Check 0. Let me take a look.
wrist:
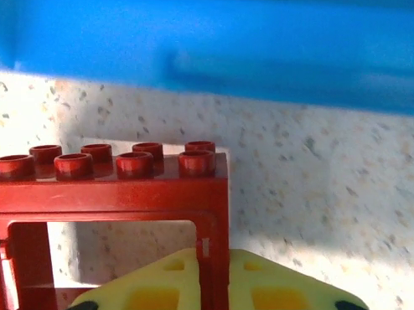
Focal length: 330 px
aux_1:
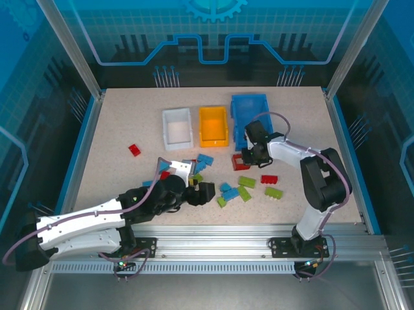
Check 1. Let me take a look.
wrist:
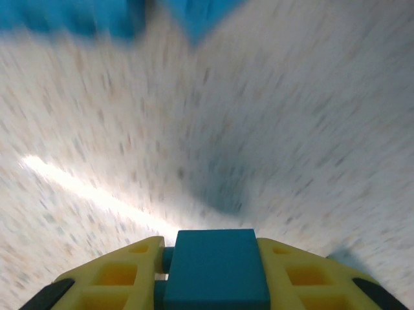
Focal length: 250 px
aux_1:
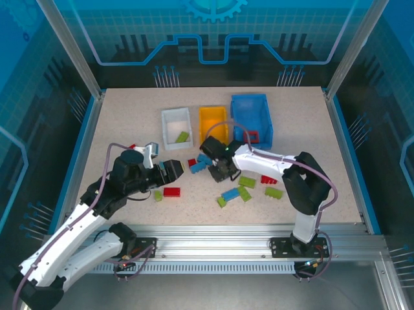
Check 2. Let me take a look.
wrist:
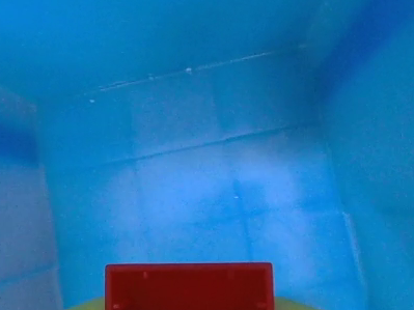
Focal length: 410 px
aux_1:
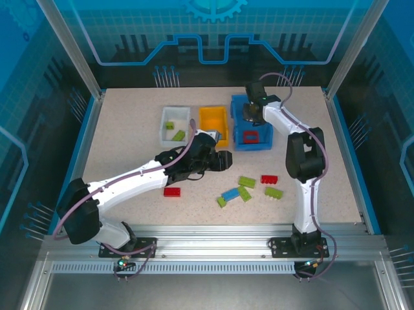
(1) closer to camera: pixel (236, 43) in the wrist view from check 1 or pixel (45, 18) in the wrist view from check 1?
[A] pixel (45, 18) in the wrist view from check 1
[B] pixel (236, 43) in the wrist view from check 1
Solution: A
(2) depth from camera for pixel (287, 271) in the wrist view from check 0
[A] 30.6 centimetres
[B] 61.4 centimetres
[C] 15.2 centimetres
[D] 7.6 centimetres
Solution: D
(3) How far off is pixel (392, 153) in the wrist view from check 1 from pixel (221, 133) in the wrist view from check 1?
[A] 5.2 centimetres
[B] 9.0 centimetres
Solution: B
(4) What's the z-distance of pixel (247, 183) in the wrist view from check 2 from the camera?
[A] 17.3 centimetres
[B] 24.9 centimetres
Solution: A
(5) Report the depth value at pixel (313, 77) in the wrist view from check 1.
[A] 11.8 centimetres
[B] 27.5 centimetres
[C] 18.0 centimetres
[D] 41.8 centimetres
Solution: A
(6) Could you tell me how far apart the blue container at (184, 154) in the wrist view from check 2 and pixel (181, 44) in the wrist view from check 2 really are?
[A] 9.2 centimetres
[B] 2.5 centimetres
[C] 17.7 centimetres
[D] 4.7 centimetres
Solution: D
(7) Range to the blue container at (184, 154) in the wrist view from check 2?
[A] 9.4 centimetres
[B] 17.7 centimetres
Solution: B
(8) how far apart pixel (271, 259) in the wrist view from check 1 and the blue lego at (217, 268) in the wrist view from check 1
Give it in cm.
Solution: 1.6 centimetres
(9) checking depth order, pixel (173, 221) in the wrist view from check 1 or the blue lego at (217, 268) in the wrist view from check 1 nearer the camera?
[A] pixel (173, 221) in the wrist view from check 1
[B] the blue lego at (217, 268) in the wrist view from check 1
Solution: B
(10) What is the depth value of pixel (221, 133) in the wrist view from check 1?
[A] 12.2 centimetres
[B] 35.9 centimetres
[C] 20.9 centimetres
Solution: A
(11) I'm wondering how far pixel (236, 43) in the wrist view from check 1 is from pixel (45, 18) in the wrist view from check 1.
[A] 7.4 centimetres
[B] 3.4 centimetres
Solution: A
